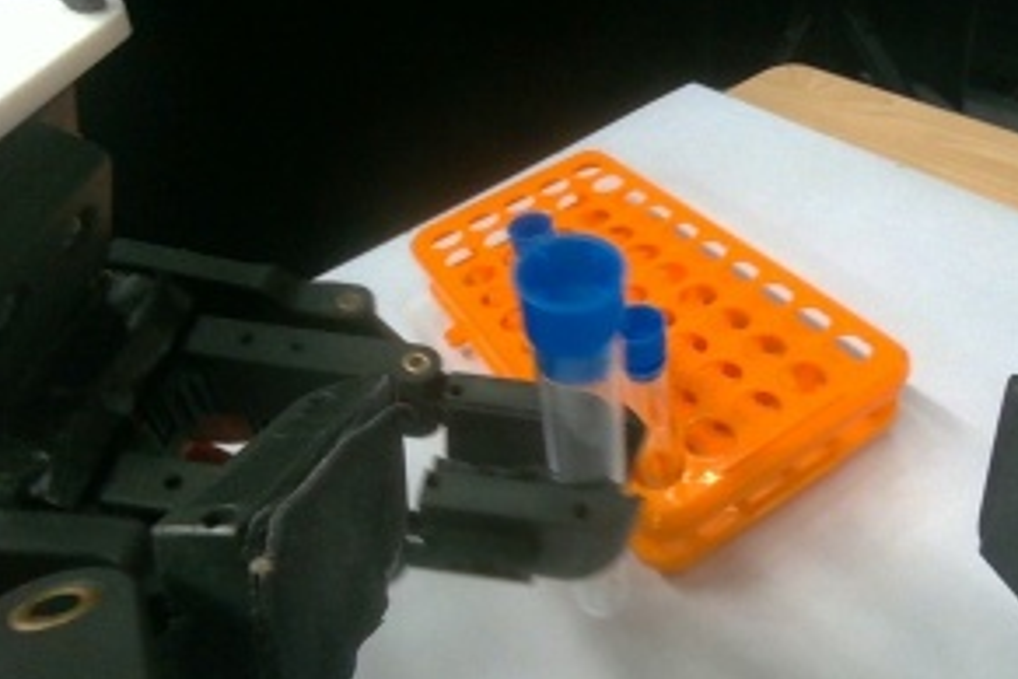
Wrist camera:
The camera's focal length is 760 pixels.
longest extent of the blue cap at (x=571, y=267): 2 cm.
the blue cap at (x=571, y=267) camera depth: 11 cm.
